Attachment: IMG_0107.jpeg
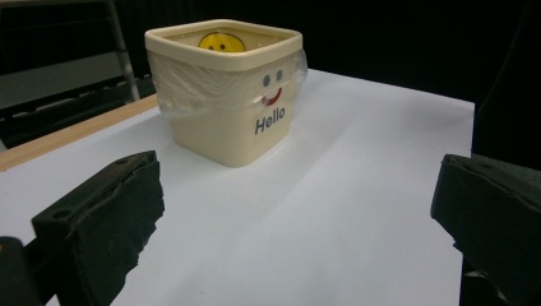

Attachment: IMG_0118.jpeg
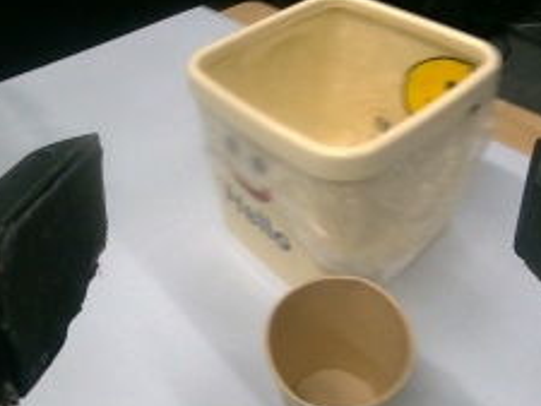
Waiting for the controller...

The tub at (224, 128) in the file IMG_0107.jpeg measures 20.5cm across.
